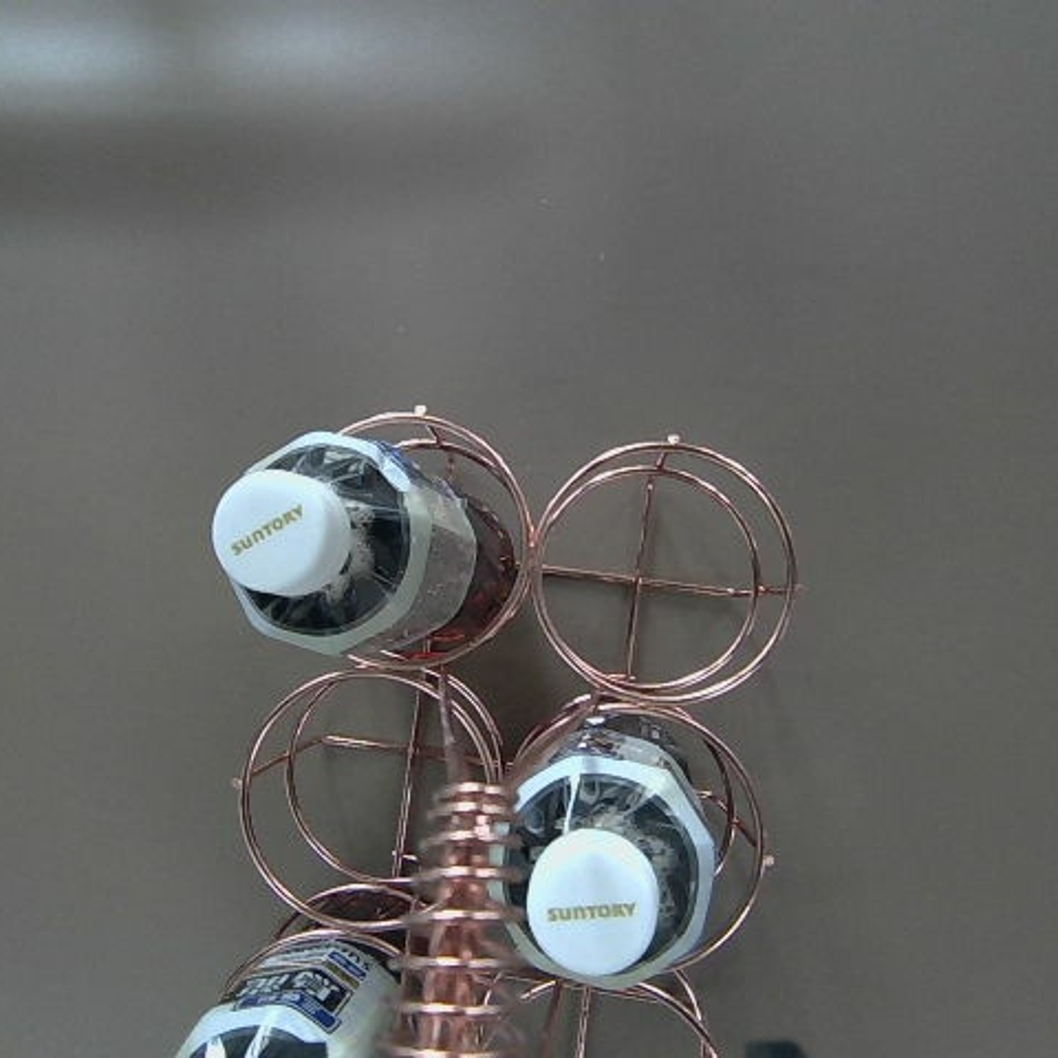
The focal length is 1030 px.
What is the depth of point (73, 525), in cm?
47.5
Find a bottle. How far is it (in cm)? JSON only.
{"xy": [353, 552], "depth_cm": 27.4}
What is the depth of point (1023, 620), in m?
0.437
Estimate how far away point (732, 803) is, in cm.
43.8
